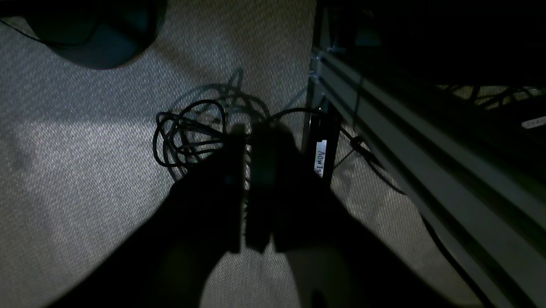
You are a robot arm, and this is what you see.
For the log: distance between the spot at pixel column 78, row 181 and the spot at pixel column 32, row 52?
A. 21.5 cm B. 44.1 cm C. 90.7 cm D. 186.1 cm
A. 21.5 cm
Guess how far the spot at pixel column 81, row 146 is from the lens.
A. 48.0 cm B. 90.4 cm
A. 48.0 cm
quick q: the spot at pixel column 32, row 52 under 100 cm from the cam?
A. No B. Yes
B. Yes
